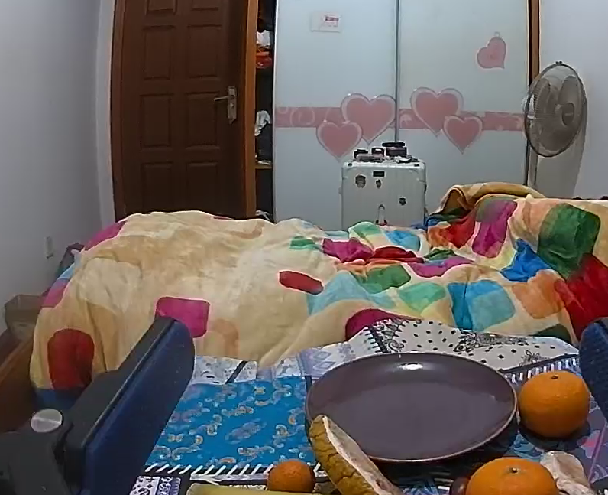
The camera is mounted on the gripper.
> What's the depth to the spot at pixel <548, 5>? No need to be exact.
Approximately 6 feet.
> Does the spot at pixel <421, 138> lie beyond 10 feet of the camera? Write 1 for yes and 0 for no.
0
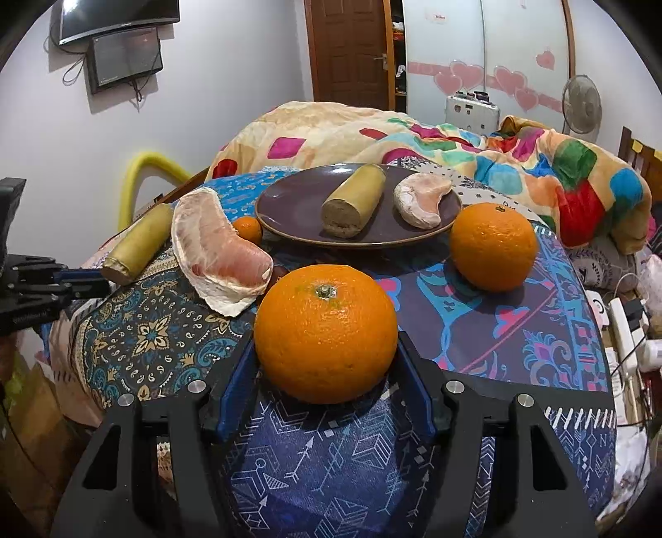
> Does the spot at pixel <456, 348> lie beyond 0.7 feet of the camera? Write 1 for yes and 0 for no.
0
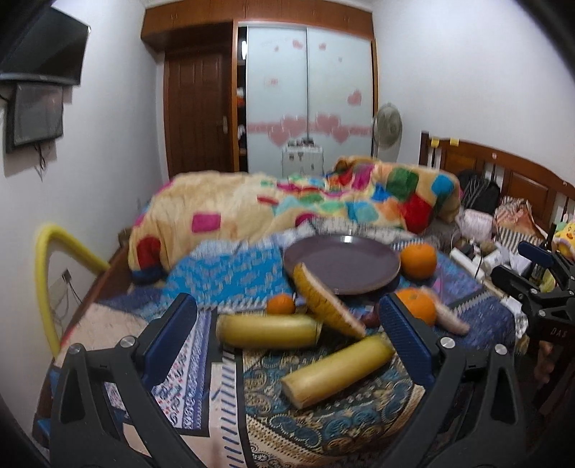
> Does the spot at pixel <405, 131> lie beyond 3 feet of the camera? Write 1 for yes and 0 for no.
1
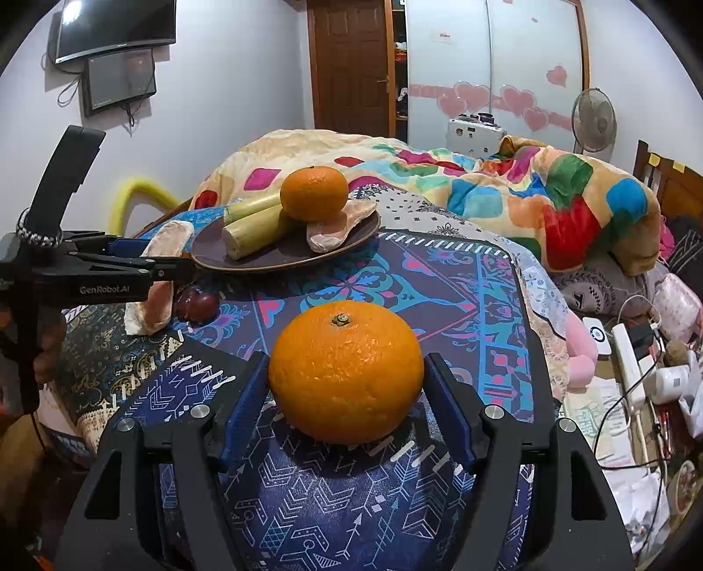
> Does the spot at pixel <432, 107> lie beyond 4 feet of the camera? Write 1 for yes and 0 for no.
1
